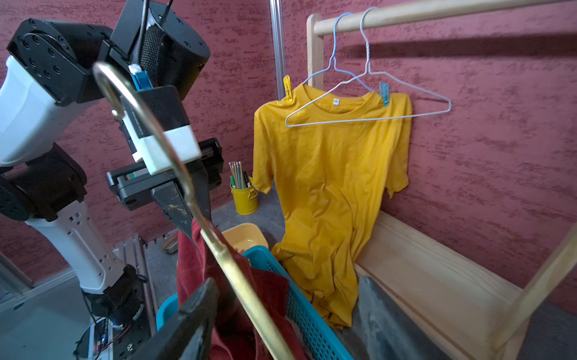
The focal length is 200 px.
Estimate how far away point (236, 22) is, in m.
0.732
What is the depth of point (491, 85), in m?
0.410
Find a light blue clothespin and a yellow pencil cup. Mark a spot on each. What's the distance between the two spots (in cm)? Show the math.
Light blue clothespin: pixel (383, 86), depth ≈ 49.1 cm
Yellow pencil cup: pixel (245, 196), depth ≈ 77.4 cm
Difference across the image ≈ 47.9 cm
Depth difference = 77.4 - 49.1 = 28.3 cm
Distance = √(difference across the image² + depth difference²) = √(47.9² + 28.3²) = 55.6 cm
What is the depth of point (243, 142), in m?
0.913
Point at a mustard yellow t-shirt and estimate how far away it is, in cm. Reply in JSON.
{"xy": [331, 165], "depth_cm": 59.7}
